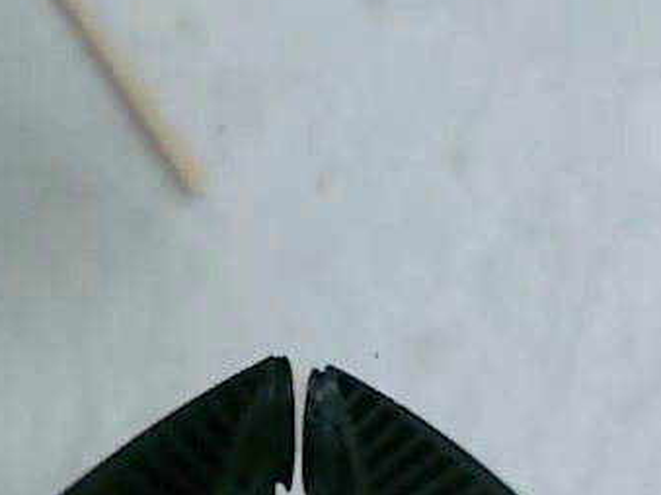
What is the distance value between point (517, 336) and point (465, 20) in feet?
0.268

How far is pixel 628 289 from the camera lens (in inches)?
8.77

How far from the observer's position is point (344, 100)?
0.222 metres

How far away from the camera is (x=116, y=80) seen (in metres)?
0.218

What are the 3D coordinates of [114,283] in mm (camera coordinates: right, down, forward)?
(-52, 9, 213)

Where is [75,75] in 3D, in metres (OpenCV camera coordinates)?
(-0.062, -0.042, 0.217)

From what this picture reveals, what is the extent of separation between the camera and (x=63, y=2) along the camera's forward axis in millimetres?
219

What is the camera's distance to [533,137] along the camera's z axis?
0.225m

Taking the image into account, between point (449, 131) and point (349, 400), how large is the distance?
0.110 meters

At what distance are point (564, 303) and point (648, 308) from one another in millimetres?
22

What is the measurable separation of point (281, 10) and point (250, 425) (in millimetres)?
133

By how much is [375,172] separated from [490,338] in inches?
1.99

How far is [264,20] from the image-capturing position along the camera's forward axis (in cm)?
22.2

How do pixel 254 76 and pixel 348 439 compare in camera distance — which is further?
pixel 254 76

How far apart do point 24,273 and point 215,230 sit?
46 millimetres

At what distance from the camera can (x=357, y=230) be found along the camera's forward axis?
0.718 ft

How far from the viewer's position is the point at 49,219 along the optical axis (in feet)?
0.699

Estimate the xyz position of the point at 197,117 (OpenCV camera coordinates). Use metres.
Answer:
(-0.033, -0.032, 0.219)

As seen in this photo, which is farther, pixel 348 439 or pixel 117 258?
pixel 117 258

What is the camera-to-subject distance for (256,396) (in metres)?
0.127
